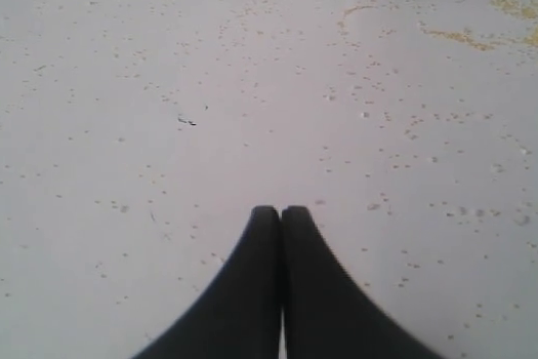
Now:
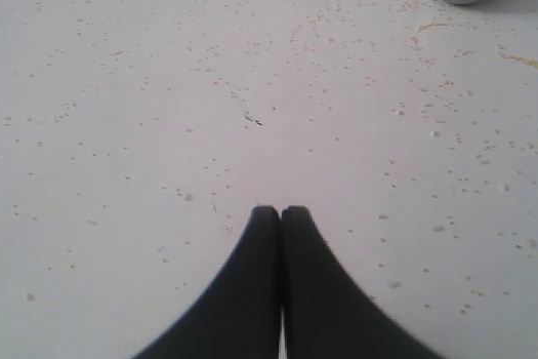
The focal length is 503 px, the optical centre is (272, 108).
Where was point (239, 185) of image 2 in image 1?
[175, 189]
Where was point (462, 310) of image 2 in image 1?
[400, 284]
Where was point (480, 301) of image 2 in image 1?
[416, 272]
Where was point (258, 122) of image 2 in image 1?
[192, 123]
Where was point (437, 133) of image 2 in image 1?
[366, 114]
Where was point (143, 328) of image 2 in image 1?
[85, 348]
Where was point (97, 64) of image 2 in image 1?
[20, 81]
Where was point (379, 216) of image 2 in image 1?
[316, 202]
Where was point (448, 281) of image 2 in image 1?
[385, 257]
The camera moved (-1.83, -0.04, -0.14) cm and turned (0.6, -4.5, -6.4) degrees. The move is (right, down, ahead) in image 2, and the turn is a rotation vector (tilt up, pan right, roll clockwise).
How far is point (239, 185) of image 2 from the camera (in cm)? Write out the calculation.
Same point in image 1: (175, 189)
Lens distortion: small
Corrected for the turn = (175, 189) rotated by (-0.6, 4.5, 6.4) degrees = (207, 184)
Disparity in x = 207 - 239 = -32 px
Pixels from centre = 207 - 272 = -65 px
Depth = (focal length · move right - pixels from centre · move ahead) / disparity = (503 · (-1.83) - (-65) · (-0.14)) / (-32) = (-920.49 - 9.1) / (-32) = -929.59 / (-32) = 29.0 cm
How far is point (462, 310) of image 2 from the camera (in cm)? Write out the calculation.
Same point in image 1: (400, 284)
Lens distortion: small
Corrected for the turn = (400, 284) rotated by (-0.6, 4.5, 6.4) degrees = (422, 310)
Disparity in x = 422 - 462 = -40 px
Pixels from centre = 422 - 272 = 150 px
Depth = (focal length · move right - pixels from centre · move ahead) / disparity = (503 · (-1.83) - 150 · (-0.14)) / (-40) = (-920.49 - (-21)) / (-40) = -899.49 / (-40) = 22.5 cm
